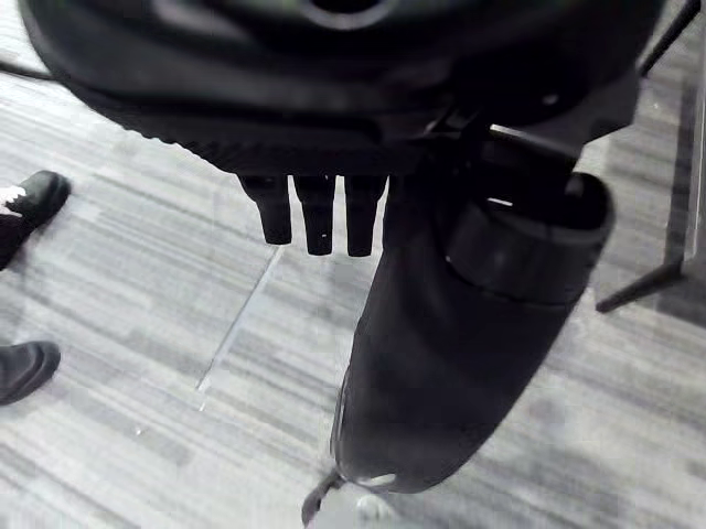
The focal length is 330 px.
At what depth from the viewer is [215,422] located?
56.2 cm

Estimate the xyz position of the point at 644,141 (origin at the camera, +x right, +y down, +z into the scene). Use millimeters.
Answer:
(661, -329, 794)

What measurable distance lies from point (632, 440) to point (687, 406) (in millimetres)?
127

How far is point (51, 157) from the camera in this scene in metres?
0.73

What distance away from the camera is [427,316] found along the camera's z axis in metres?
0.06

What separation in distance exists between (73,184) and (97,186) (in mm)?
54

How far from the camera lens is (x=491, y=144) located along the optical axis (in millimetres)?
52

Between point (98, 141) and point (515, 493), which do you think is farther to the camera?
point (98, 141)

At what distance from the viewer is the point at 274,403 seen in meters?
0.57

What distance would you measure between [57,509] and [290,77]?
0.77 m

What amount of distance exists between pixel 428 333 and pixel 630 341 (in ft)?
2.43

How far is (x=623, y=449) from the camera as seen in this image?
0.56m

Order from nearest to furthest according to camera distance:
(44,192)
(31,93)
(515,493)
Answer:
(515,493)
(44,192)
(31,93)

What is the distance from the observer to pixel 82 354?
1.920 feet

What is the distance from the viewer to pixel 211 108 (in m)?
0.05

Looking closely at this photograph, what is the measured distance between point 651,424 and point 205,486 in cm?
75.2

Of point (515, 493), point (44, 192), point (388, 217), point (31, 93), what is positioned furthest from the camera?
point (31, 93)

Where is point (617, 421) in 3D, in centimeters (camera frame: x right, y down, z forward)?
(42.5, 24.5, 57.1)

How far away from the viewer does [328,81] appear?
4.5 cm

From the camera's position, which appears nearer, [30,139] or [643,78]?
[30,139]

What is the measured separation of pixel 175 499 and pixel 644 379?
0.82 metres

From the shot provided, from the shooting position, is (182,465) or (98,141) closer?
(182,465)

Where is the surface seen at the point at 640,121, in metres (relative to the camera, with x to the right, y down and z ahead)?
(0.669, -0.388, 0.816)
